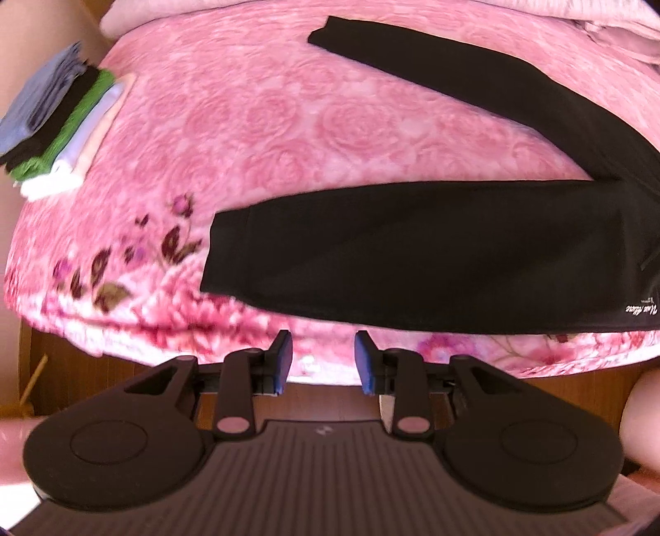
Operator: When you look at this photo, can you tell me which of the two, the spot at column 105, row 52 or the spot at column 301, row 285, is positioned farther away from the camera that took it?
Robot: spot at column 105, row 52
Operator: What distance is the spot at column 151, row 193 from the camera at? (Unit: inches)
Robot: 16.6
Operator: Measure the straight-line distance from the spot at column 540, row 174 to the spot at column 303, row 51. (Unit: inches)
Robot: 18.7
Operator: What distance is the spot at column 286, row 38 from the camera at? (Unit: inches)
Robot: 20.2
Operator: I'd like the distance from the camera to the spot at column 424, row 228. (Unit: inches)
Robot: 13.8
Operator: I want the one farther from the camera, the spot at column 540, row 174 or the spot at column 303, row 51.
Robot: spot at column 303, row 51
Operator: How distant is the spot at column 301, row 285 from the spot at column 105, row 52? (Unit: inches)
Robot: 42.9
